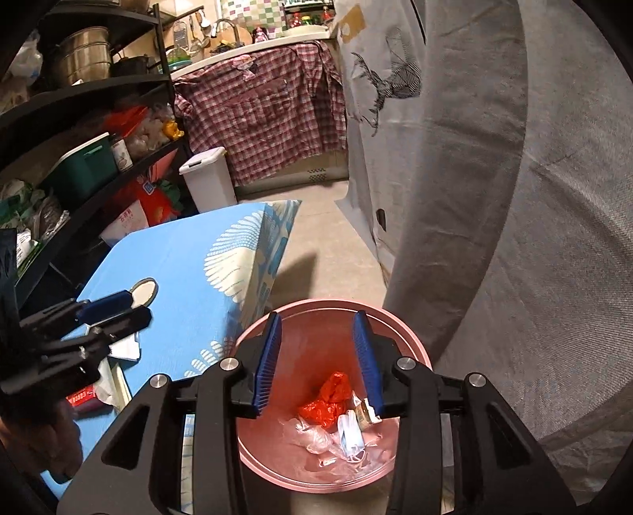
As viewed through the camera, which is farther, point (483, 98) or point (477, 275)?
point (477, 275)

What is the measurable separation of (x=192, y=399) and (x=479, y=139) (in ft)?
0.867

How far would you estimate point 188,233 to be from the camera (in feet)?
1.557

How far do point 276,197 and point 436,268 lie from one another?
1.116m

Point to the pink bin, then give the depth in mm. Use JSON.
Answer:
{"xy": [415, 349], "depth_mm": 256}

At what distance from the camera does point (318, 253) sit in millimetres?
857

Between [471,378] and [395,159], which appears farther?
[395,159]

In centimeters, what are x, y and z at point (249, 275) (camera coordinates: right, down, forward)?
(-10.3, 2.4, 36.2)

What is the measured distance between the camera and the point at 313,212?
1084mm

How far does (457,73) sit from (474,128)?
5.6cm

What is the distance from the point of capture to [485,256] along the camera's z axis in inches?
8.40

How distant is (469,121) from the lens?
162 millimetres

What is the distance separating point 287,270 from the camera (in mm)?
814

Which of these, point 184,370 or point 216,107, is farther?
point 216,107

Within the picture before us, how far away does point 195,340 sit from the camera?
260mm

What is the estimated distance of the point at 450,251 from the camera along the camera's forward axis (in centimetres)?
24.7

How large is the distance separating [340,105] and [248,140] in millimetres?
474

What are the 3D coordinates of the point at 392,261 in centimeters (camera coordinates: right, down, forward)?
(18.6, 0.4, 57.6)
